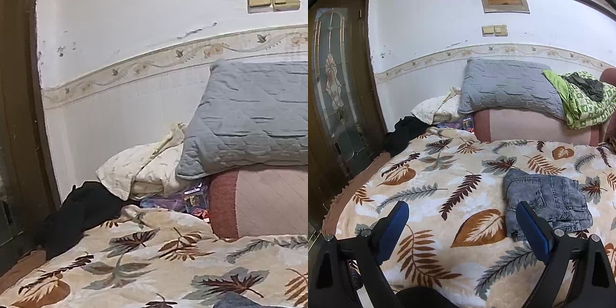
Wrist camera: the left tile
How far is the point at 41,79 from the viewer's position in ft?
4.82

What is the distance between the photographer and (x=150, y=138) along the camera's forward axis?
1.28m

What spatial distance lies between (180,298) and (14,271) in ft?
1.77

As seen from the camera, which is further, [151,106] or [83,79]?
[83,79]

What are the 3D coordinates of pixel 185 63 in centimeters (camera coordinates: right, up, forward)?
(9.5, 33.5, 116.1)

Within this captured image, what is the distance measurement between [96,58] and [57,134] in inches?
15.61

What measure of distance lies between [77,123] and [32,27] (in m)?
0.56

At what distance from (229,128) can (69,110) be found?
0.94 metres

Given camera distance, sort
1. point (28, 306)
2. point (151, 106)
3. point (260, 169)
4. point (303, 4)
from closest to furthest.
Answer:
point (28, 306), point (260, 169), point (303, 4), point (151, 106)

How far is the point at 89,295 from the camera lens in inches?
23.98

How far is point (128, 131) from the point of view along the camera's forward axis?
52.87 inches

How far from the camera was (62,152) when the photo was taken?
154.6 cm

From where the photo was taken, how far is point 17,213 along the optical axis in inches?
53.10

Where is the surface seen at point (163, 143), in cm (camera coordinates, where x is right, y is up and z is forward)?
(2.9, 3.2, 102.0)

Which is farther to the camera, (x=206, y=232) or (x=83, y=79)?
(x=83, y=79)

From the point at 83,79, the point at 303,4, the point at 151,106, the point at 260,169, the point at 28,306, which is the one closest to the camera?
the point at 28,306

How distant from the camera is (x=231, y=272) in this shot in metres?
0.60

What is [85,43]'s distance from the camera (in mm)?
1421

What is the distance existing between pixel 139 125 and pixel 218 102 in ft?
1.52

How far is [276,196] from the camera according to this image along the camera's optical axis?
74.9cm

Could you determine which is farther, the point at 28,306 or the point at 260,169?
the point at 260,169

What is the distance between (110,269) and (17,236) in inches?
32.87

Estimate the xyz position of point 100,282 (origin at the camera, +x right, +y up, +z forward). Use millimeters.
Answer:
(-124, -259, 639)
